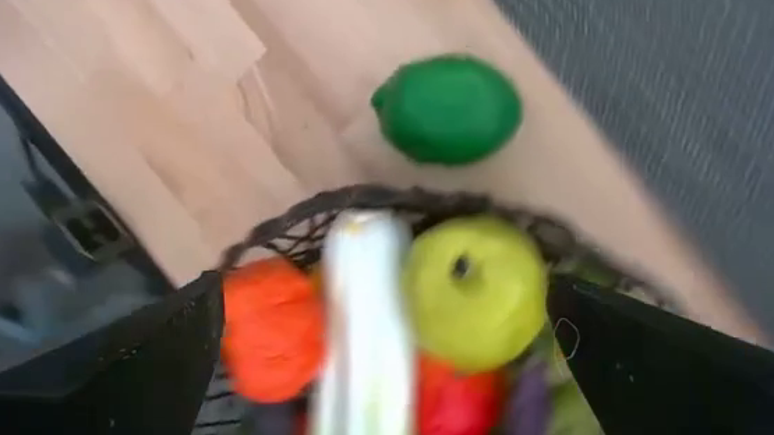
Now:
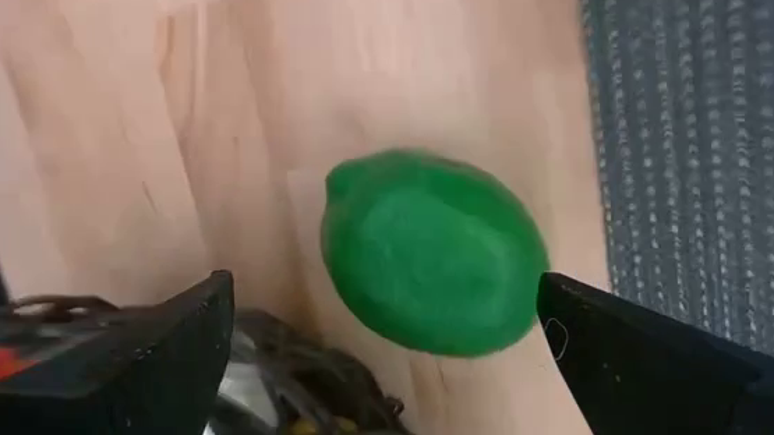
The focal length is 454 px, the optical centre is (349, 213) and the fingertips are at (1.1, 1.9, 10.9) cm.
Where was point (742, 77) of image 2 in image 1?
out of view
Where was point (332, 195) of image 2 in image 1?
[378, 109]
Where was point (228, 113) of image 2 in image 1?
[296, 118]
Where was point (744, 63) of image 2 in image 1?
out of view
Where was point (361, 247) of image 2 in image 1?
[407, 115]
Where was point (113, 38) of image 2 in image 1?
[209, 114]
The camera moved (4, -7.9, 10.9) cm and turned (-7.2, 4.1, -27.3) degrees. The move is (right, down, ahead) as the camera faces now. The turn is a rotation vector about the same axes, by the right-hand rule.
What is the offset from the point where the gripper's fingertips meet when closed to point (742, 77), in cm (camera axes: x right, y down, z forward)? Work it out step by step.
Match in image 1: out of view, so can't triangulate
Depth by eye ≈ 15.1 cm
Right of the camera ≈ 13.3 cm
Down from the camera ≈ -4.6 cm
From the fingertips = (right, down, depth) - fingertips = (13.3, -4.6, 15.1) - (1.1, 1.9, 10.9) = (12.2, -6.5, 4.2) cm
Between the fingers? no
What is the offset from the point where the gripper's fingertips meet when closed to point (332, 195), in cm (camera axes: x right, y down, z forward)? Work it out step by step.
Match in image 1: (378, 109)
Lens distortion: small
With the camera's turn undone = (378, 109) rotated by (7.2, -4.1, 27.3) degrees = (406, 68)
Parallax in y = 68 - 195 = -127 px
Pixels from centre = 68 - 213 = -145 px
Depth = (focal length · move down - pixels from centre · move ahead) / parallax = (454 · (-7.9) - (-145) · 10.9) / (-127) = (-3586.6 - (-1580.5)) / (-127) = -2006.1 / (-127) = 15.8 cm
Right of the camera = (x - centre x) · depth / focal length = (332 - 349) · 15.8 / 454 = -0.6 cm
Down from the camera = (y - centre y) · depth / focal length = (195 - 213) · 15.8 / 454 = -0.6 cm
From the fingertips = (right, down, depth) - fingertips = (-0.6, -0.6, 15.8) - (1.1, 1.9, 10.9) = (-1.7, -2.5, 4.9) cm
Between the fingers? no
